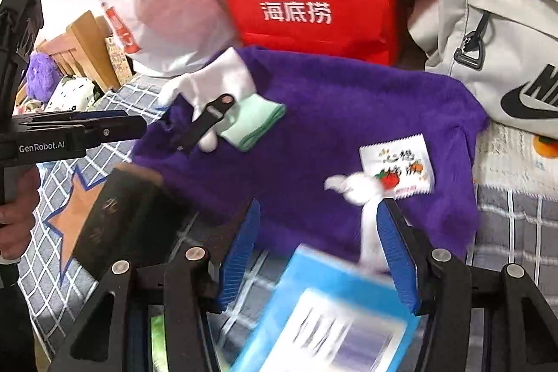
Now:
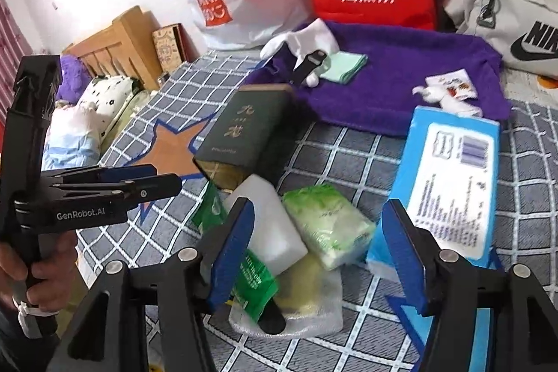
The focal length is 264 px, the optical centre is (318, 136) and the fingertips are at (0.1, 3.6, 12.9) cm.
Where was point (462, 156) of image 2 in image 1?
[337, 355]
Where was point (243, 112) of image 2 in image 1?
[107, 208]
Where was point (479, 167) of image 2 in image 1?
out of view
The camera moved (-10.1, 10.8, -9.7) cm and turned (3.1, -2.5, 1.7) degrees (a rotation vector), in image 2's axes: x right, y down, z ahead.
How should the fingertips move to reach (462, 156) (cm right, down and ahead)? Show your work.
Same point in image 1: (337, 355)
Lens distortion: too large to triangulate
Depth by eye: about 19.8 cm
Right of the camera: about 12.1 cm
Down from the camera: about 1.7 cm
From the fingertips = (right, down, depth) - fingertips = (12.1, 1.7, 19.8) - (0.1, 3.6, 12.9) = (12.0, -1.9, 6.9) cm
Between the fingers? no
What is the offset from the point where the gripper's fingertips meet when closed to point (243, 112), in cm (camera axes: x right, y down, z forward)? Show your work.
Same point in image 1: (107, 208)
Lens distortion: too large to triangulate
Depth by eye: about 28.1 cm
Right of the camera: about -8.2 cm
Down from the camera: about -2.6 cm
From the fingertips = (right, down, depth) - fingertips = (-8.2, -2.6, 28.1) - (0.1, 3.6, 12.9) = (-8.3, -6.2, 15.2) cm
Between the fingers? no
